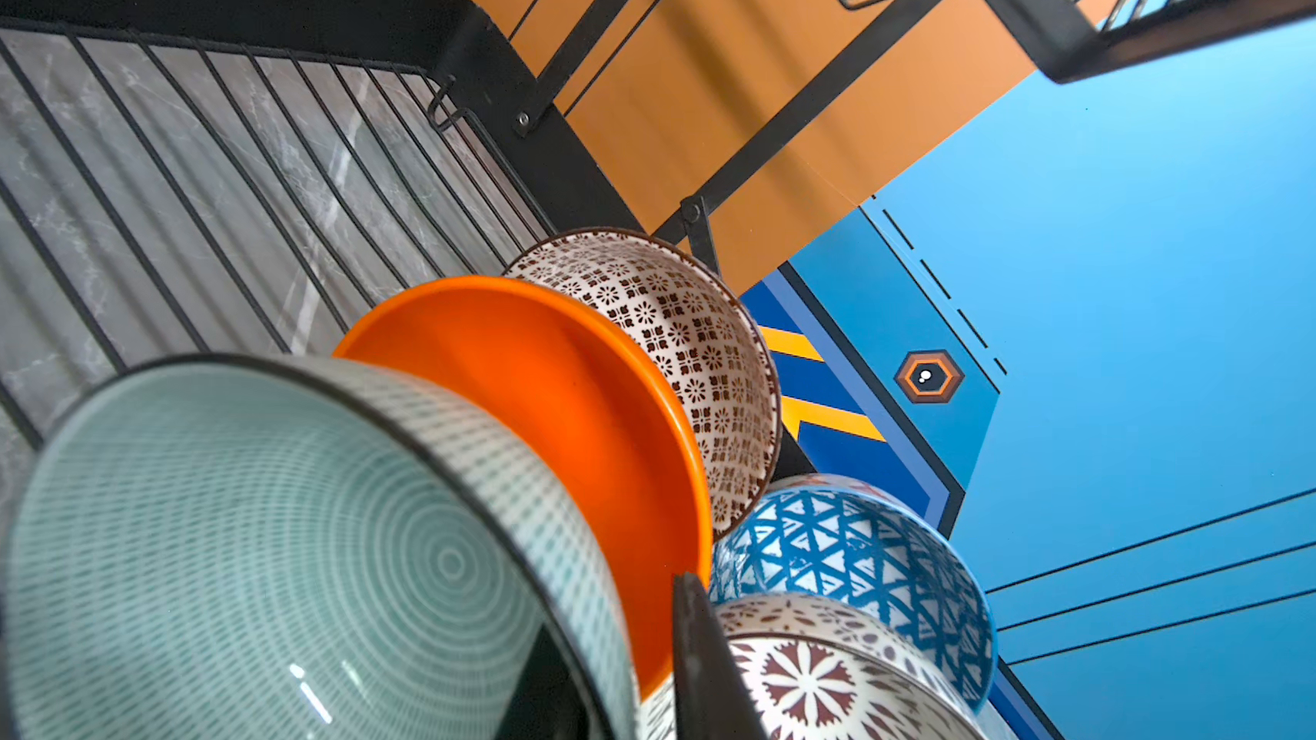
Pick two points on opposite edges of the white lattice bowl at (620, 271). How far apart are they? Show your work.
True size: about 9.8 cm
Opposite edges: (576, 231), (771, 472)
Size in the image = sqrt((771 - 576)^2 + (472 - 231)^2) = 310 px
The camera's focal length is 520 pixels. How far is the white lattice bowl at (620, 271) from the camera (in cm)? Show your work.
Distance = focal length * true size / size in the image = 520 * 9.8 / 310 = 16.4 cm
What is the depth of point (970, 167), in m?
0.346
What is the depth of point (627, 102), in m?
0.410
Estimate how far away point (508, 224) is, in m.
0.298
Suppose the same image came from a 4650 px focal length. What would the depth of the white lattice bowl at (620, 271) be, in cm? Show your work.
Distance = focal length * true size / size in the image = 4650 * 9.8 / 310 = 147.0 cm
